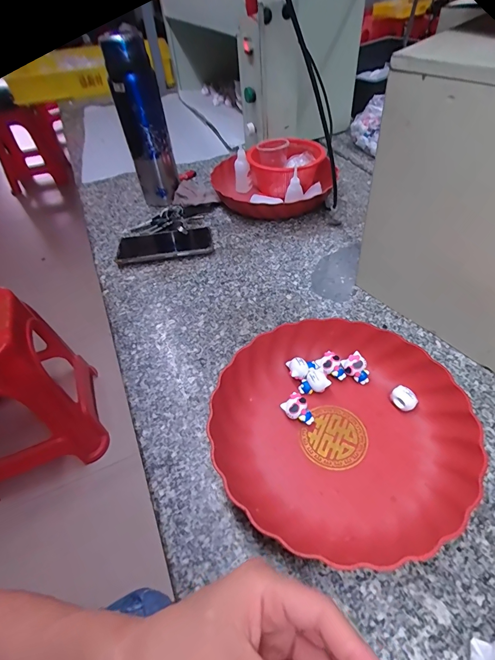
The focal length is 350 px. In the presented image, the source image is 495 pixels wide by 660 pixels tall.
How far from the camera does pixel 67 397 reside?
41.94 inches

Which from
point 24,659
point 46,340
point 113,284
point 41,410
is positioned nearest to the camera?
point 24,659

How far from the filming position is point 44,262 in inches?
79.59

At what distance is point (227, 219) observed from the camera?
0.680 meters

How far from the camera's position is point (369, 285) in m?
0.504

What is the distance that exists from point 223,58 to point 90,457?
4.438 feet

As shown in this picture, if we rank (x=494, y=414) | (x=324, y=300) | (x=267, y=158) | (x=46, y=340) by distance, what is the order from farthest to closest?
(x=46, y=340)
(x=267, y=158)
(x=324, y=300)
(x=494, y=414)

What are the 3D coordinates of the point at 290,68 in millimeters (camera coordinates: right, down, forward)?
(85, -521, 705)

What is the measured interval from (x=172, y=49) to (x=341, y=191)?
0.891m

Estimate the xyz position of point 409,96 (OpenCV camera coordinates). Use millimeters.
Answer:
(150, -216, 328)

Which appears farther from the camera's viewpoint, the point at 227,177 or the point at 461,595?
the point at 227,177

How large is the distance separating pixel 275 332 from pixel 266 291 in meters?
0.136

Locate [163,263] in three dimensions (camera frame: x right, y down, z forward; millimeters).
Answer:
(-142, -113, 600)

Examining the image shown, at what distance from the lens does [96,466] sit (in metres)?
1.119

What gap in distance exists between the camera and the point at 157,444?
379mm

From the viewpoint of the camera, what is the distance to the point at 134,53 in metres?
0.580

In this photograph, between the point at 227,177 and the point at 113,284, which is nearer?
the point at 113,284

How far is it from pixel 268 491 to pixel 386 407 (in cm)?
15.8

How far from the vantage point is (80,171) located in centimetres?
94.6

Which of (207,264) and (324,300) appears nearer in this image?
(324,300)

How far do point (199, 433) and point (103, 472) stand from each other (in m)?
0.894

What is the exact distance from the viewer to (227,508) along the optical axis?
0.331 meters

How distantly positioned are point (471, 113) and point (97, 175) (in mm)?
1020
